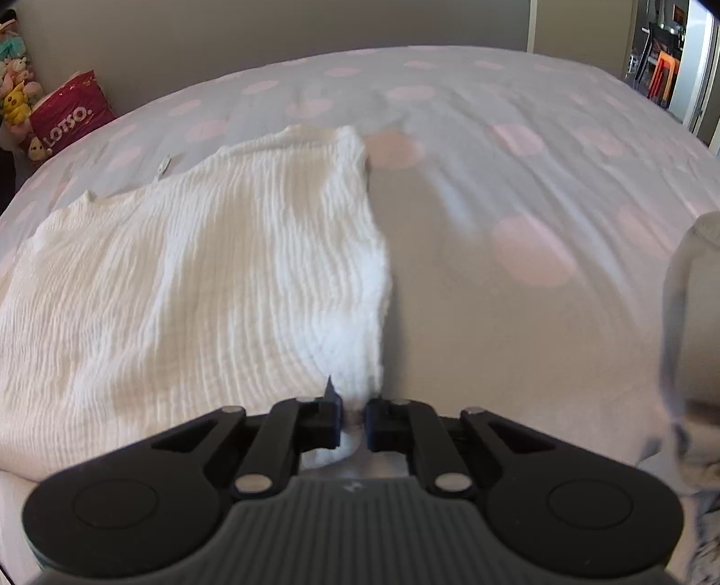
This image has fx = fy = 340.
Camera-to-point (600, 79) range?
55.8 cm
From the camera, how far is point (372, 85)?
46.5 cm
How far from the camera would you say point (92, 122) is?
102.9 cm
